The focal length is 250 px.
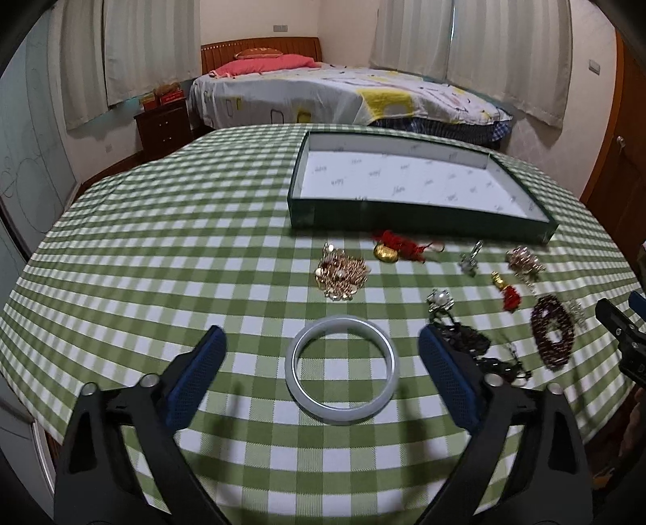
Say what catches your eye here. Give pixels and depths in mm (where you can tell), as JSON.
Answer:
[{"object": "pale grey bangle", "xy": [342, 368]}, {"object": "bed", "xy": [343, 93], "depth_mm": 562}, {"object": "red tassel charm", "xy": [398, 246], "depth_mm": 212}, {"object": "dark green box", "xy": [416, 218], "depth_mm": 220}]

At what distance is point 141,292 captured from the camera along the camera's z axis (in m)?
0.18

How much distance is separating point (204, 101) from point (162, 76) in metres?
0.64

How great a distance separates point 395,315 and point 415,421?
0.08 metres

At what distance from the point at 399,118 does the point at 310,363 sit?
2.396 ft

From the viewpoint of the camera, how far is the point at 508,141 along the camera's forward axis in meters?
1.27

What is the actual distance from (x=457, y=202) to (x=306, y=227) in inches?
7.80

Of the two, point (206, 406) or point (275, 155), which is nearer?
point (206, 406)

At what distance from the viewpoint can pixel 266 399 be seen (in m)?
0.13

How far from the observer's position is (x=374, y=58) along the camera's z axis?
1.70 m

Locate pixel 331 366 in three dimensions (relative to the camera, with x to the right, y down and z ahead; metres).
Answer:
(0.005, 0.066, 0.147)

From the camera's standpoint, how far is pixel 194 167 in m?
0.35

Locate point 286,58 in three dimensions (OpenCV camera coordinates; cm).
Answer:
(-33.5, -182.0, 167.6)

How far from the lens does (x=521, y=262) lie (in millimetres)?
196

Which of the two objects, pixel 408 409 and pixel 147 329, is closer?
pixel 408 409

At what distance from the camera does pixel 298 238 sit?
22.9cm

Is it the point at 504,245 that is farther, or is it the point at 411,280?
the point at 504,245

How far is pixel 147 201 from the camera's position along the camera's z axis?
0.945 ft
